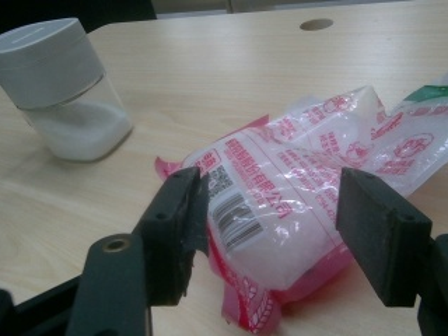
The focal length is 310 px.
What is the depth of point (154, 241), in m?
0.07
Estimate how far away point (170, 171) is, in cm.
23.5
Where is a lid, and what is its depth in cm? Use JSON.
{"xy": [41, 60], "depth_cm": 23.6}
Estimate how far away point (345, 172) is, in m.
0.10
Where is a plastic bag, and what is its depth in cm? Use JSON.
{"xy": [272, 164], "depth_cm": 16.7}
